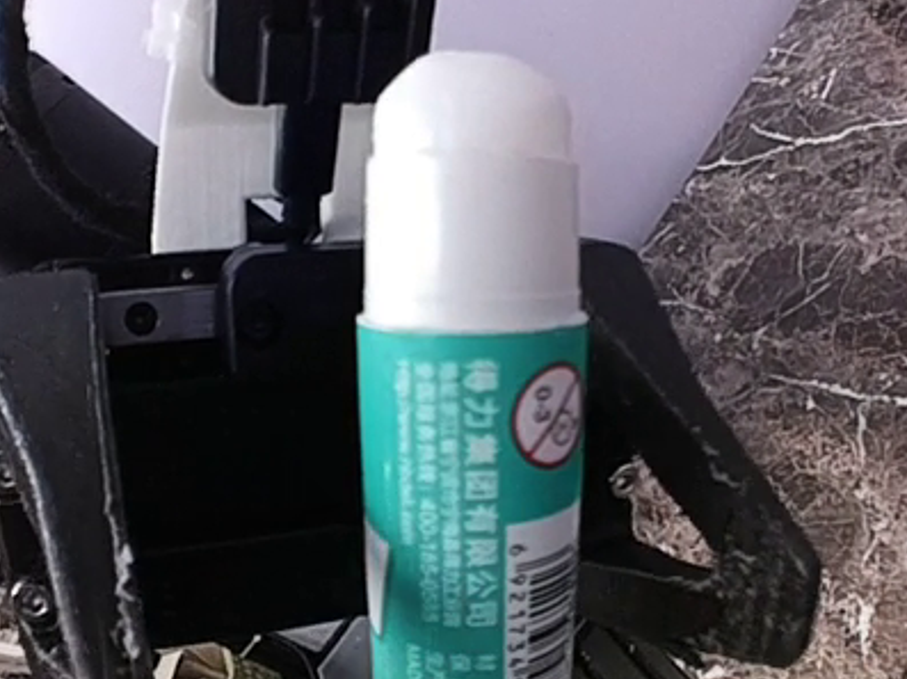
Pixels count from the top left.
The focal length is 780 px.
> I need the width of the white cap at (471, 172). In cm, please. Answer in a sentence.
In reality, the white cap at (471, 172) is 1.9 cm wide.
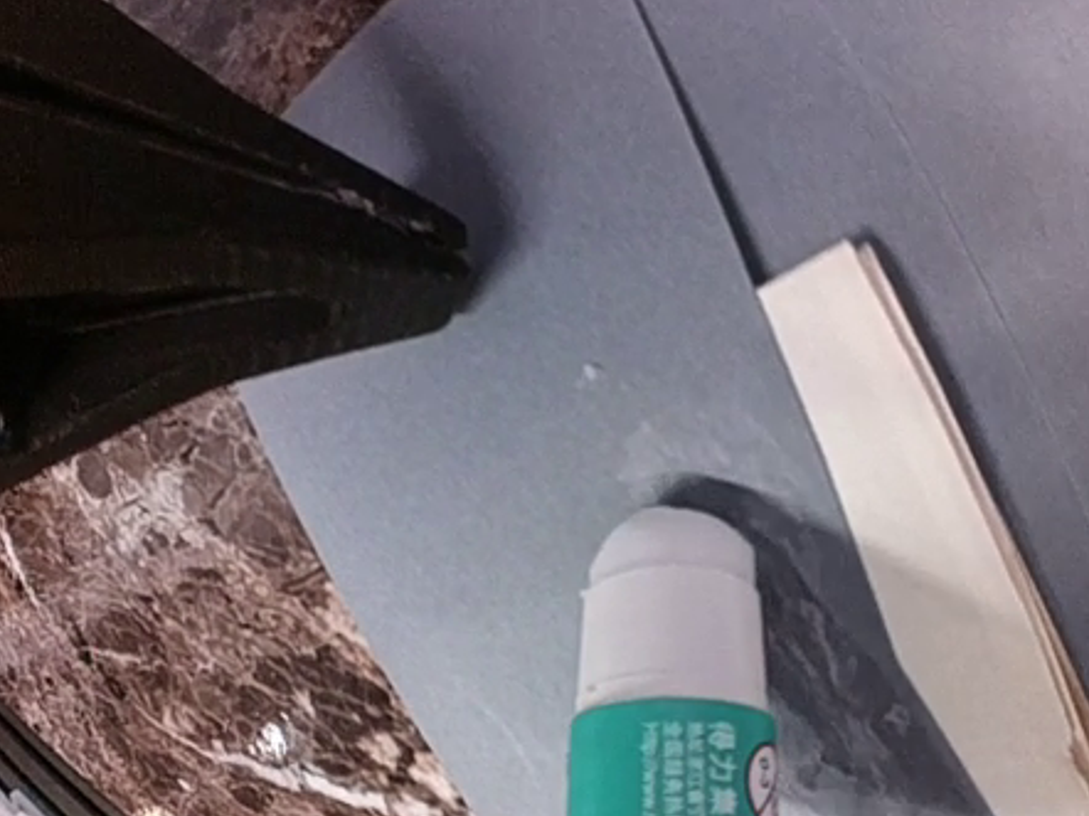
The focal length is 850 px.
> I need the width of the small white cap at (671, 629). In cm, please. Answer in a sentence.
In reality, the small white cap at (671, 629) is 2.0 cm wide.
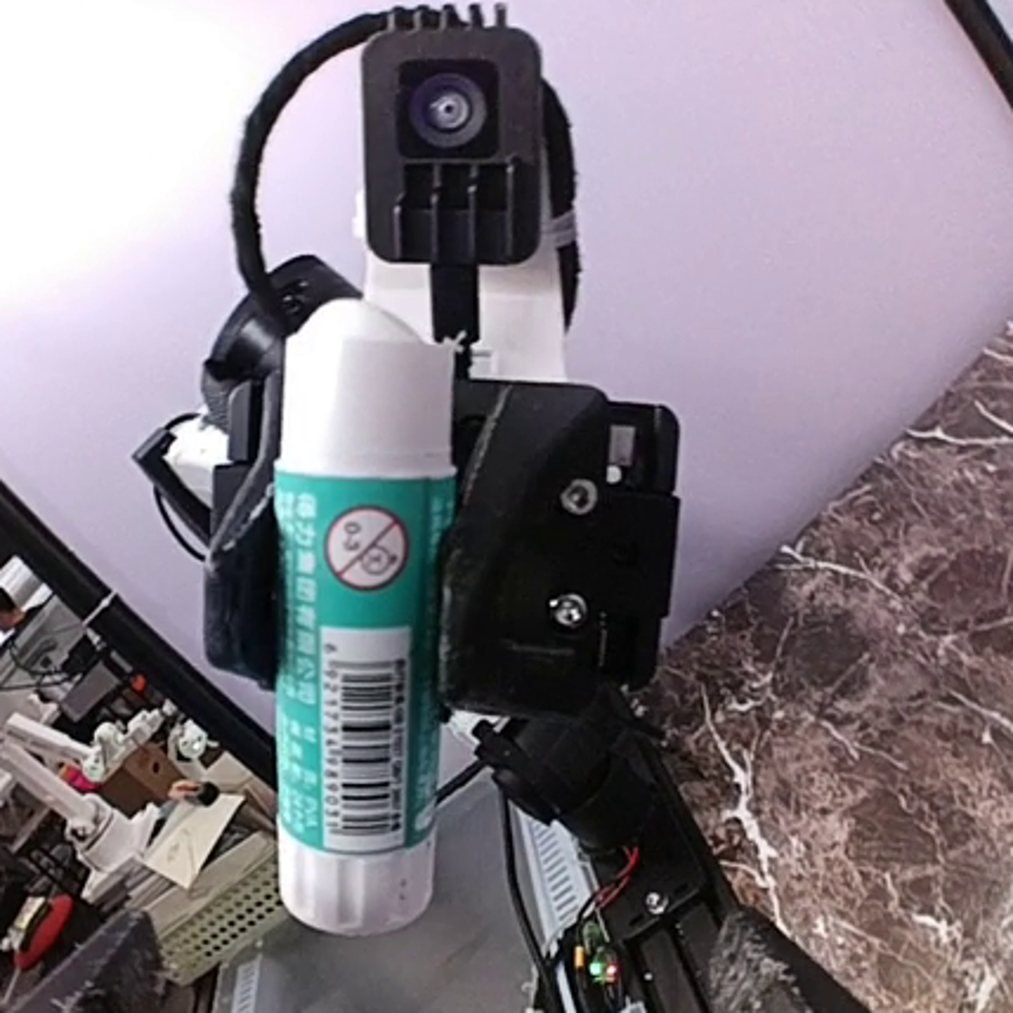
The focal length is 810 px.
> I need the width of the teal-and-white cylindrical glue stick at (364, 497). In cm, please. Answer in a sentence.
In reality, the teal-and-white cylindrical glue stick at (364, 497) is 1.9 cm wide.
